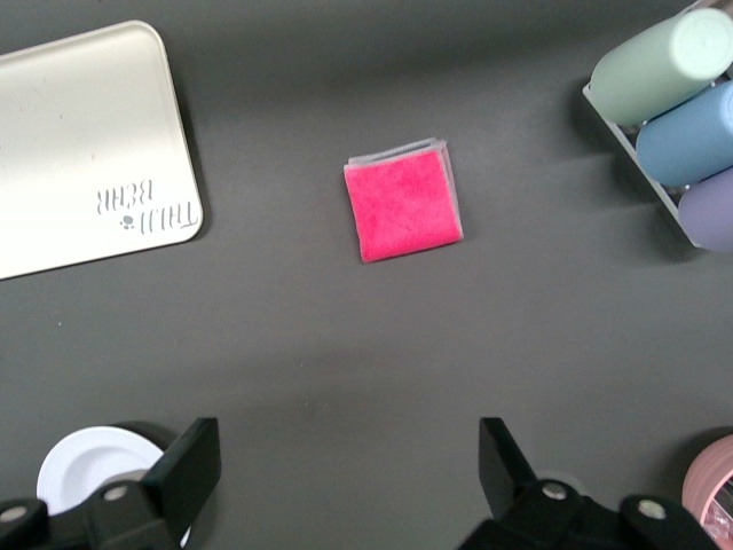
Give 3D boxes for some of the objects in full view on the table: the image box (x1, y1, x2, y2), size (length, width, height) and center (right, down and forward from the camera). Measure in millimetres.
1. pink folded cloth: [345, 139, 463, 262], [120, 119, 19], [43, -86, 515] mm

